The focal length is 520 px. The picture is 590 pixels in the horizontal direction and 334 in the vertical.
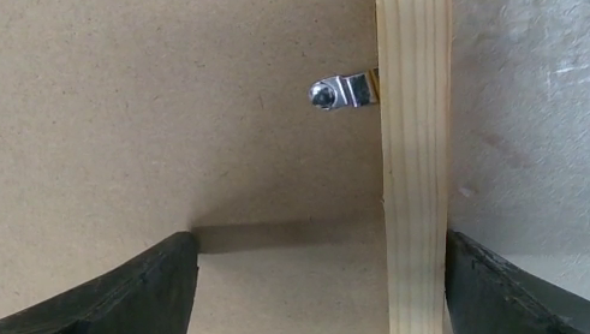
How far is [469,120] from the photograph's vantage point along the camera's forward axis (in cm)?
13.0

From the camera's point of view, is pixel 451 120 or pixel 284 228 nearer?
pixel 451 120

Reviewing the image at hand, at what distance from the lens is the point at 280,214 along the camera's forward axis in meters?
0.16

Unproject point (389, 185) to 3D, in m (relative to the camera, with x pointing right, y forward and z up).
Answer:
(0.024, 0.130, -0.005)

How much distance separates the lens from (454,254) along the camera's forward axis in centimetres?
13.4

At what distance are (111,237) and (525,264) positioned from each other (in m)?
0.13

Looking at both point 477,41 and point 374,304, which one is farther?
point 374,304

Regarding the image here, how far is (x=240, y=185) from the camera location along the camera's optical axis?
156 millimetres

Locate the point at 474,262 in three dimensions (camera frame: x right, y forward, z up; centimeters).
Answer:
(4.1, 11.8, -2.2)

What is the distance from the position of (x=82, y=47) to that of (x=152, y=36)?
0.84 inches

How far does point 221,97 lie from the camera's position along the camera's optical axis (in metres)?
0.14

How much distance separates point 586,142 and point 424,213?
0.145ft

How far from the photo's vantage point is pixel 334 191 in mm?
149

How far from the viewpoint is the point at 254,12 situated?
12.8 cm

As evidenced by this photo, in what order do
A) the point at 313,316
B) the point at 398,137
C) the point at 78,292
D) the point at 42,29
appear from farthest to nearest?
the point at 313,316 > the point at 42,29 > the point at 398,137 > the point at 78,292

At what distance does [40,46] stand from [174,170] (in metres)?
0.05

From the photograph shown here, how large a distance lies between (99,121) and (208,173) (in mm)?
35

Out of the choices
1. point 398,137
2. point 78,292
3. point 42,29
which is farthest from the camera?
point 42,29

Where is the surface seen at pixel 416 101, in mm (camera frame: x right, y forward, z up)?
(28, 119, 15)

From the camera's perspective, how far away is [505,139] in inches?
5.13

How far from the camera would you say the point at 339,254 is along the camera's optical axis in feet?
0.52

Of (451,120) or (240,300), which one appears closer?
(451,120)

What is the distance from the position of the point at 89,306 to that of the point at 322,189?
74mm
